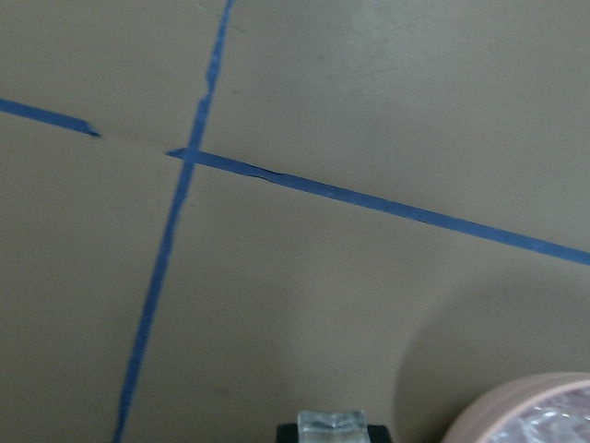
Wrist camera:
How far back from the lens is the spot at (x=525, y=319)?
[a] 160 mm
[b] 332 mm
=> b
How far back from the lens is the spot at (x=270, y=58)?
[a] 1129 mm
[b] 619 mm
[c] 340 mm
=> c
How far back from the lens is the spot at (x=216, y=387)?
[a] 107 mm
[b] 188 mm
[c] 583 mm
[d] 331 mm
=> d
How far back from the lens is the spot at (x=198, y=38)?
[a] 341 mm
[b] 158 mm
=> a
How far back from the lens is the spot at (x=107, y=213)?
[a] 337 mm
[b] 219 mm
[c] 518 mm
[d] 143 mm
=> a
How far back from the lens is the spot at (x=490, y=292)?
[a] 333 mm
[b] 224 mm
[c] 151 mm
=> a
